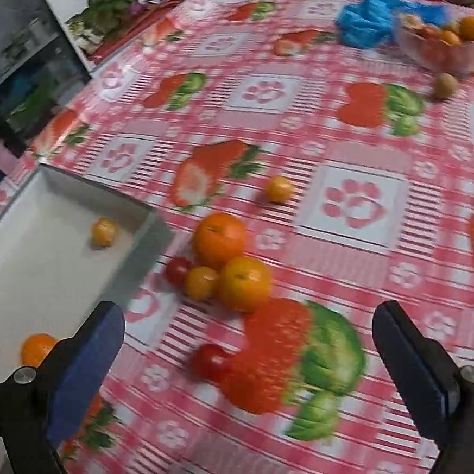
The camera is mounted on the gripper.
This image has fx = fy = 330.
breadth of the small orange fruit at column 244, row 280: 3.1 cm
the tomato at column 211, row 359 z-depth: 18.1 cm
